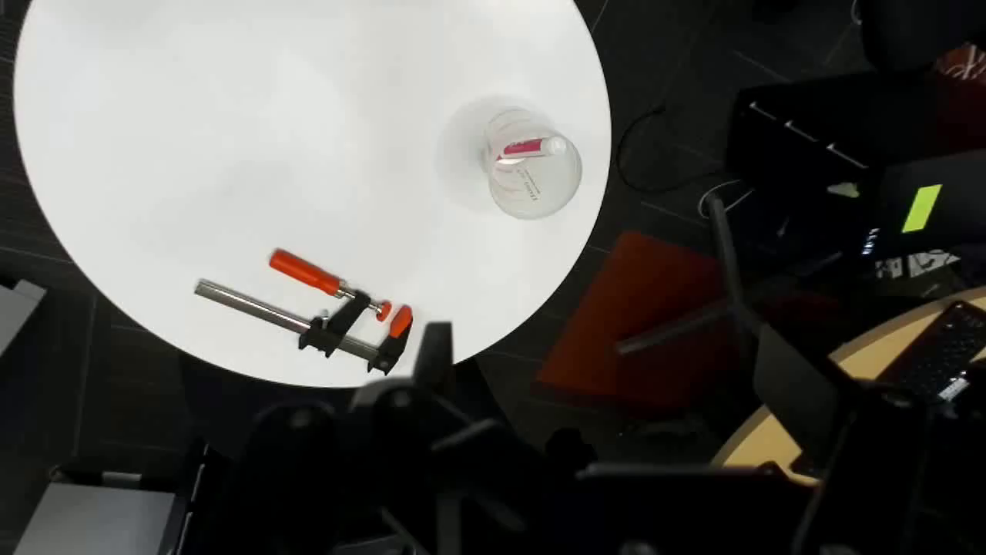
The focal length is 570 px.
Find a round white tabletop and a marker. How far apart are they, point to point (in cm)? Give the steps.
Round white tabletop: at (231, 153), depth ≈ 58.1 cm
Marker: at (524, 149), depth ≈ 56.1 cm
Difference in the image plane ≈ 30.0 cm
Depth difference = 58.1 − 56.1 = 2.0 cm
Distance = √(difference in the image plane² + depth difference²) = √(30.0² + 2.0²) = 30.1 cm
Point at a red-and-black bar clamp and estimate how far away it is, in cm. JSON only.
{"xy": [326, 337], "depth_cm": 70.5}
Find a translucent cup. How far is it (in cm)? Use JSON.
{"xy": [538, 186], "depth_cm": 59.8}
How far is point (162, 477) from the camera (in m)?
1.73
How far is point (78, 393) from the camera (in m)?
1.50
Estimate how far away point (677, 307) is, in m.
1.86
